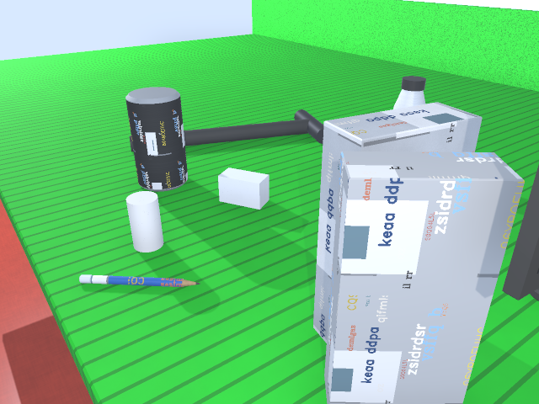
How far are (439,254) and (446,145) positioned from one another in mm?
91

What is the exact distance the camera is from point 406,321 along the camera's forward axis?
26.2 cm

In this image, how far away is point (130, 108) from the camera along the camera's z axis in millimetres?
557

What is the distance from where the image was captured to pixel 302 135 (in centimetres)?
79.0

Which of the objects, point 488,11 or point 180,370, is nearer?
point 180,370

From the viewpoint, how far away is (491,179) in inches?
8.68

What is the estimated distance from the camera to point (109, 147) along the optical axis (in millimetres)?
743

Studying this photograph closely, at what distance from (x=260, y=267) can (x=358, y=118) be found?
0.20 meters

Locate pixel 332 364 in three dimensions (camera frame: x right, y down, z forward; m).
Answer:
(0.039, 0.100, 0.285)

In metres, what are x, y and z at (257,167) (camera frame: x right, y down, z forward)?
(-0.018, -0.049, 0.669)

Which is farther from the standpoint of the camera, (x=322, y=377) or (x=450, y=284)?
(x=322, y=377)

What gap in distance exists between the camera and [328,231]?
323mm

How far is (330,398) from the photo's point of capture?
29.3cm

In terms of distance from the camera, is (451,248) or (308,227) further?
(308,227)

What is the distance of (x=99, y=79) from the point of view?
116.6 centimetres

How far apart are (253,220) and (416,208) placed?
1.047ft

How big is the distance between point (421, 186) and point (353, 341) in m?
0.10
